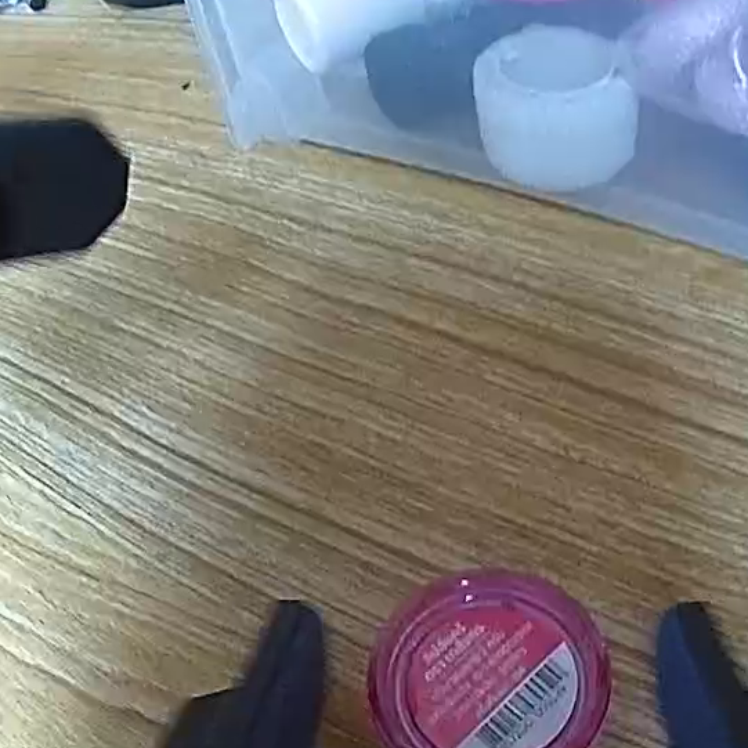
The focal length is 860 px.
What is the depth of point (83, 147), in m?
0.095
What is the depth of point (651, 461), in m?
0.154
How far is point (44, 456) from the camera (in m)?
0.166
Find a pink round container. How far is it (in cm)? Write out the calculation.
Pixel: (488, 674)
Edge pixels: (369, 684), (610, 684)
Span in the image = 610 - 369 = 241 px
True span ≈ 3.5 cm
Distance = focal length × true span / span in the image = 860 × 3.5 / 241 = 12.5 cm
